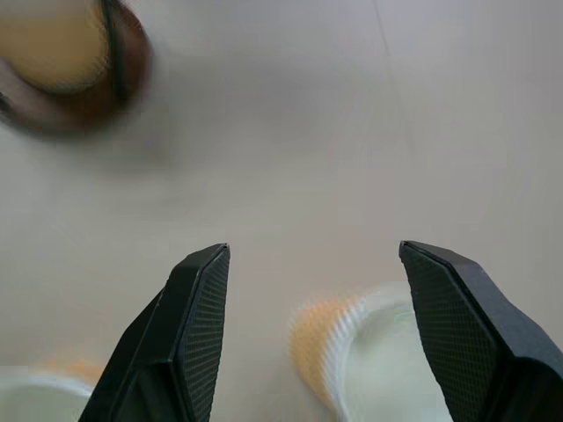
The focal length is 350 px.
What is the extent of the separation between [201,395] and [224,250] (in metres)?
0.040

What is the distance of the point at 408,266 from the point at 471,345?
0.115 feet

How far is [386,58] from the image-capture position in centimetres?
31.4

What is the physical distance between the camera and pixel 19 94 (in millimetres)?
197

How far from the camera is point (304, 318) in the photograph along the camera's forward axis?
0.761 feet

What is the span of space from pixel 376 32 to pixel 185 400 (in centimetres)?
33.9

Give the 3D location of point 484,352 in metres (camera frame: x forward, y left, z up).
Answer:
(0.063, -0.038, -0.026)

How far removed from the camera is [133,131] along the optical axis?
8.53 inches

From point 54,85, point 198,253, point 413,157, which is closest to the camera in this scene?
point 198,253

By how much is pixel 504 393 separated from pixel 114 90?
0.776 ft

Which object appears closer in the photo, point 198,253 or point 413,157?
point 198,253

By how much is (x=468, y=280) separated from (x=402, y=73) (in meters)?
0.294

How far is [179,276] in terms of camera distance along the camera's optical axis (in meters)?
0.076

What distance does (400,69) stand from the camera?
0.319 m

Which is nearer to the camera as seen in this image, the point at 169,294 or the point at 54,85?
the point at 169,294

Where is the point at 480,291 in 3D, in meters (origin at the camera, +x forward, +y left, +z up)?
(0.070, -0.041, -0.016)

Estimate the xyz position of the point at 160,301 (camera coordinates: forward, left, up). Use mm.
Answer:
(71, 24, -19)

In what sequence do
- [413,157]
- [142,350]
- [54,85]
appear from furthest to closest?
[413,157]
[54,85]
[142,350]

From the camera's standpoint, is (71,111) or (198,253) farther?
(71,111)

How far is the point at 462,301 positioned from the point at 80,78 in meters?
0.226

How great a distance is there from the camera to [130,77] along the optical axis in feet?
0.723

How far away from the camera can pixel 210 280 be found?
81mm

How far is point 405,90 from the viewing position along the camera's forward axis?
316mm
